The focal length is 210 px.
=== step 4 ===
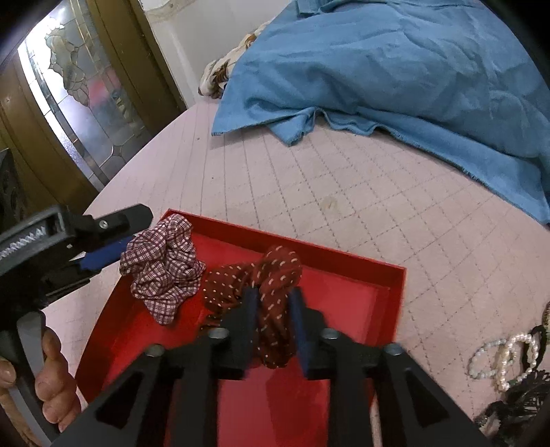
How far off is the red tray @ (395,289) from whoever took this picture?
0.134 metres
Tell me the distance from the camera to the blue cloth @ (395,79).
0.204 metres
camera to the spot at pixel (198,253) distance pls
0.211 metres
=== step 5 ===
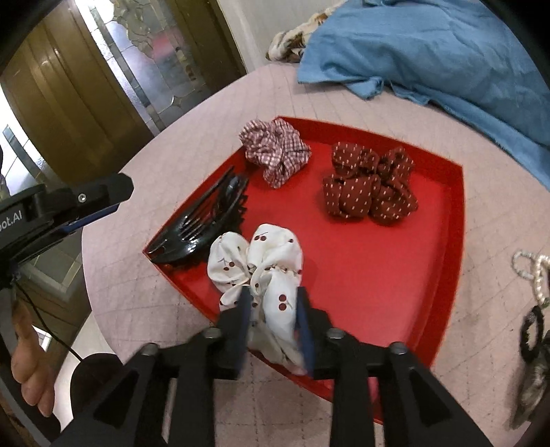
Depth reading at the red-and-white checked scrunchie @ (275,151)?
0.192 metres
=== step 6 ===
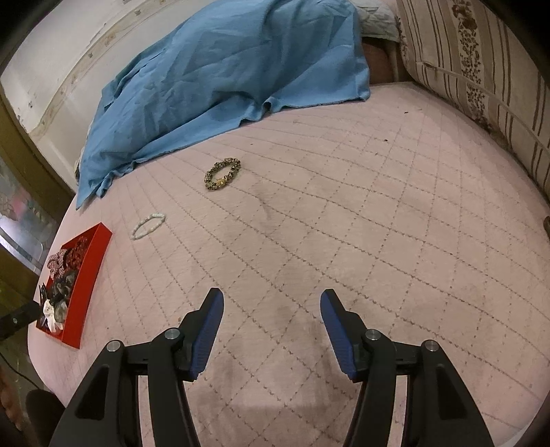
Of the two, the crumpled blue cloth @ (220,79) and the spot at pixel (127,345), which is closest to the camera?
the spot at pixel (127,345)
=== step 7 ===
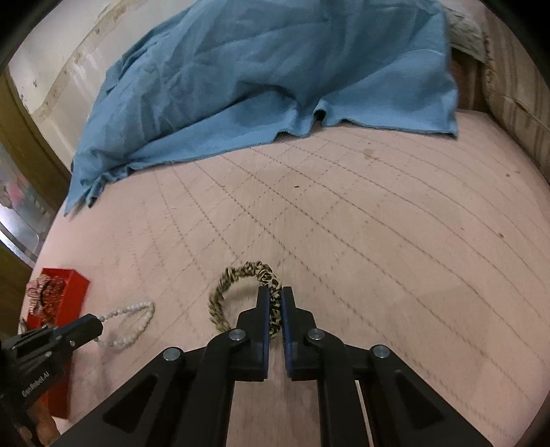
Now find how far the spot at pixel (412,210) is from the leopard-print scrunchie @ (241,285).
0.155 metres
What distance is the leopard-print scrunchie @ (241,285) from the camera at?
0.160 metres
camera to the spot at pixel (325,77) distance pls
0.247 metres
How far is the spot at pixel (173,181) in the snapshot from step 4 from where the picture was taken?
0.319 metres
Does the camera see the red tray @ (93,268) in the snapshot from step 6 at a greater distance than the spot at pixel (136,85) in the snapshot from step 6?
no
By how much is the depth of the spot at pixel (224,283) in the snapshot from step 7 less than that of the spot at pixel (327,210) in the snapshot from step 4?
0.063 metres
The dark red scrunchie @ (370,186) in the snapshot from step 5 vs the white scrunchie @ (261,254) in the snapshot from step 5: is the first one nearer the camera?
no
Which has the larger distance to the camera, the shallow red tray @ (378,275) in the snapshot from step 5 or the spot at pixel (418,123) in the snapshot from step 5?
the spot at pixel (418,123) in the snapshot from step 5
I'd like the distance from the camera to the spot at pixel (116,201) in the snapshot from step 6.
0.411 metres
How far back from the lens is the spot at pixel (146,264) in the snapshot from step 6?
0.247 metres
